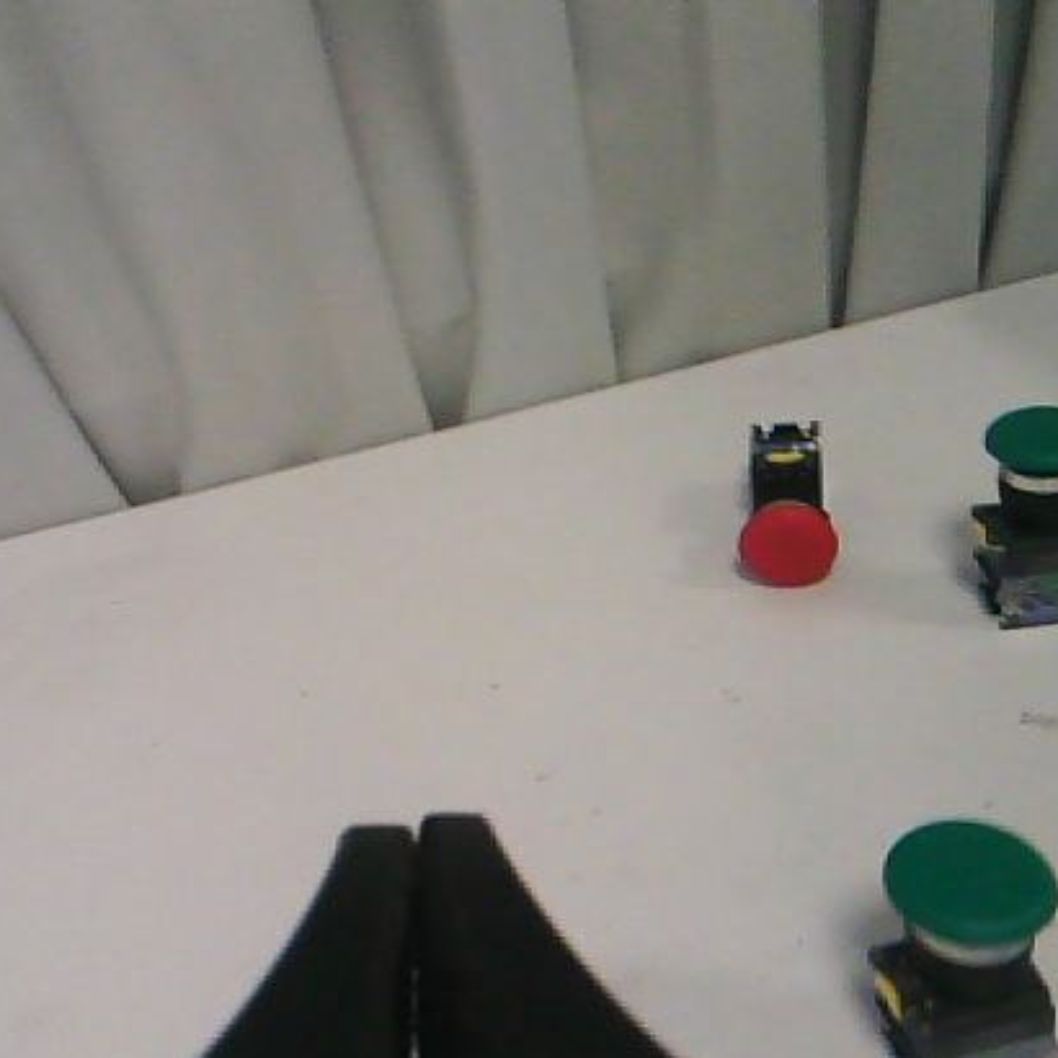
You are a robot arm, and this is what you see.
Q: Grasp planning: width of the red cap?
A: About 3.7cm across.
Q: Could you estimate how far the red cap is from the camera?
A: 50.0cm from the camera.
